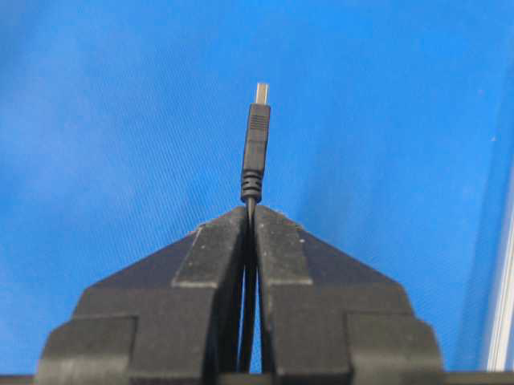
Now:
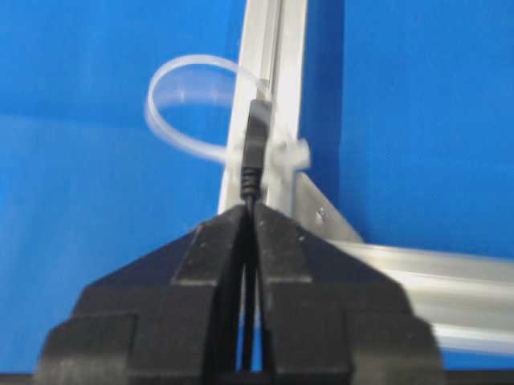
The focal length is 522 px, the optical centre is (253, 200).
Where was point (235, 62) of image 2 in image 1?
out of view
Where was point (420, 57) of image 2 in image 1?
out of view
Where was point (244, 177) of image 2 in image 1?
moved
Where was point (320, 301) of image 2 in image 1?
on the gripper
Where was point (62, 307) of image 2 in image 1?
out of view
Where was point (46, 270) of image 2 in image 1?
out of view
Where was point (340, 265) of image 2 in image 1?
on the gripper
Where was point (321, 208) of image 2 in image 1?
out of view
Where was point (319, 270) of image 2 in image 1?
on the gripper
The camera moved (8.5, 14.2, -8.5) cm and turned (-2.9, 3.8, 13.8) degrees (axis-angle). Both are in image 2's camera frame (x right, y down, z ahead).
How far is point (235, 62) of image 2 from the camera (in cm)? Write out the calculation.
Match in image 1: out of view, so can't triangulate
Depth by eye ~ 27.3 cm
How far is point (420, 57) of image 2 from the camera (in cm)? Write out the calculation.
Match in image 1: out of view, so can't triangulate
Depth by eye ~ 27.9 cm
